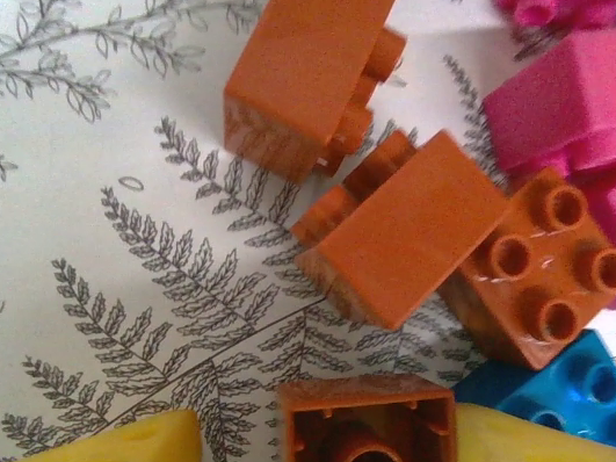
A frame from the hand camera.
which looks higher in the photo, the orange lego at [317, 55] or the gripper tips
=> the orange lego at [317, 55]
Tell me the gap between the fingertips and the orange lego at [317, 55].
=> 7.2 cm
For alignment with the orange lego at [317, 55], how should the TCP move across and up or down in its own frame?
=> 0.1 cm left; 7.0 cm up
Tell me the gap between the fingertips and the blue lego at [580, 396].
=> 5.3 cm
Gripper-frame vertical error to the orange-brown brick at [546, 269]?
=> 3.0 cm up
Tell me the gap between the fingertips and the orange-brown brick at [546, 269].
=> 5.7 cm
